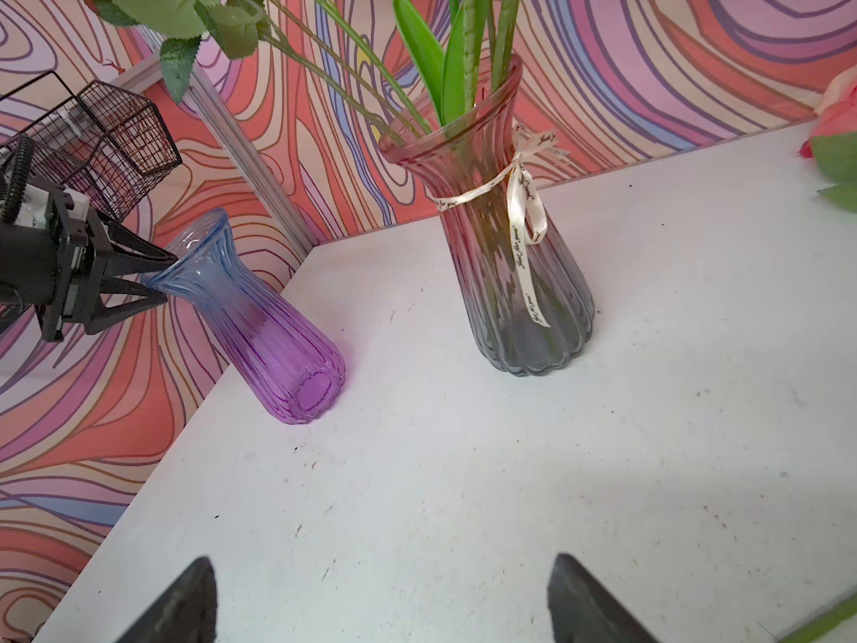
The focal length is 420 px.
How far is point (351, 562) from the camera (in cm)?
34.4
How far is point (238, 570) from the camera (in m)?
0.401
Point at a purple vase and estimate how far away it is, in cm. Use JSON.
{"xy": [288, 361], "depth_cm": 44.5}
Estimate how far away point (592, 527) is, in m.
0.268
